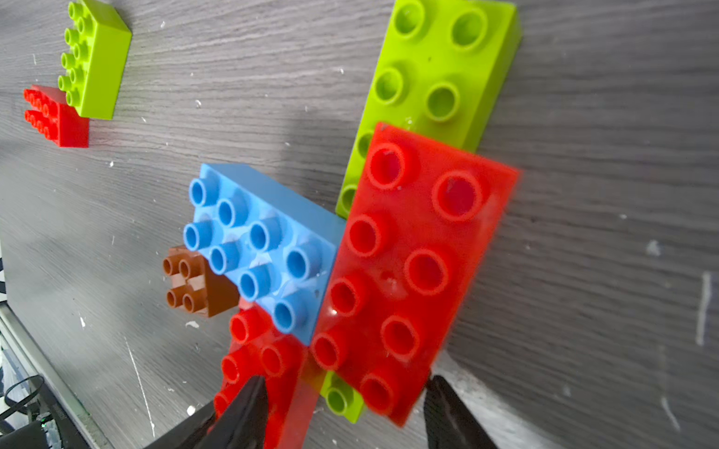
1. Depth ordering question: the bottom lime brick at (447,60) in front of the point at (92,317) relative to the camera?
yep
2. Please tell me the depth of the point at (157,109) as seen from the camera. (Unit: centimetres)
About 19 centimetres from the camera.
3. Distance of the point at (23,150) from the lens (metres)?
Looks like 0.36 metres.
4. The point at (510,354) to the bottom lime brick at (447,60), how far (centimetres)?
About 8 centimetres, straight-line.
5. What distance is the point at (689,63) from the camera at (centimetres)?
The camera is 7 centimetres from the point at (689,63).
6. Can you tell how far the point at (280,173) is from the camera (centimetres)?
Roughly 14 centimetres.
